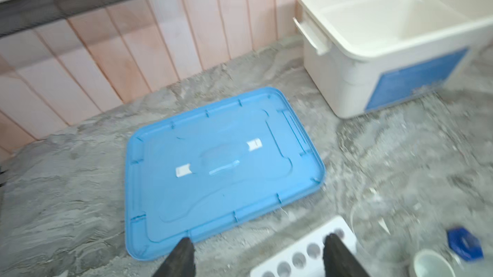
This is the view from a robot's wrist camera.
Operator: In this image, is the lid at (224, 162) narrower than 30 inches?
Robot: yep
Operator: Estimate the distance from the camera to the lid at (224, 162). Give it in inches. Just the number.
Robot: 17.0
